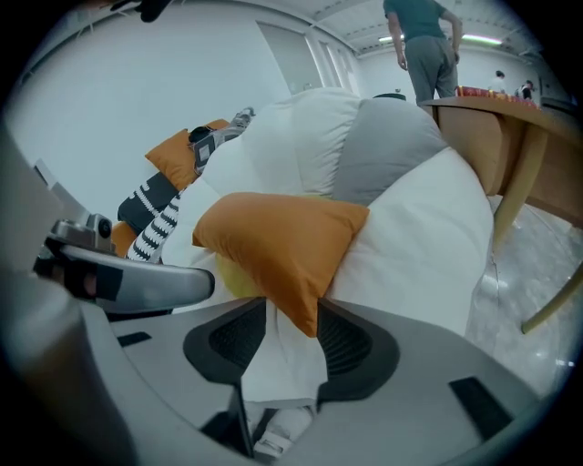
the spot at pixel [223, 128] range from camera = 23.2 inches
measured distance the spot at pixel [396, 150] to the spot at pixel [295, 280] = 12.2 inches
farthest of the spot at pixel [276, 285] and the spot at pixel [396, 150] = the spot at pixel [396, 150]
measured depth of the spot at pixel [197, 203] = 17.5 inches
